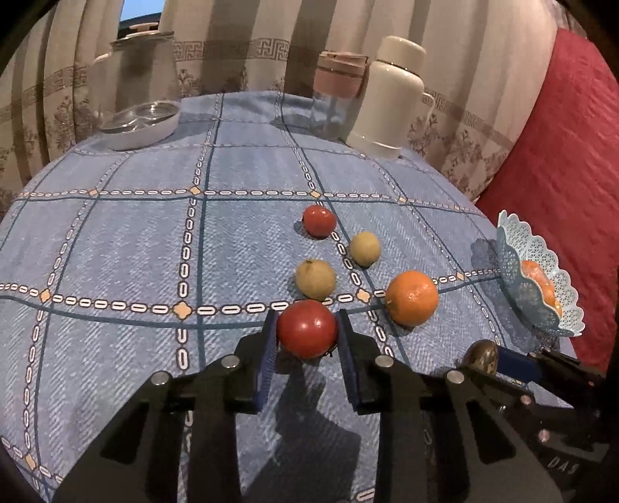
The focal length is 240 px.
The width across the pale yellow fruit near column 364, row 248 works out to 0.026 meters.
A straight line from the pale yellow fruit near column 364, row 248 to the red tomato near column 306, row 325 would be 0.099 meters long.
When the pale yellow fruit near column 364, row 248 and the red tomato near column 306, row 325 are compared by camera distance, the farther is the pale yellow fruit.
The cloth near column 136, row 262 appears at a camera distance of 0.143 meters.
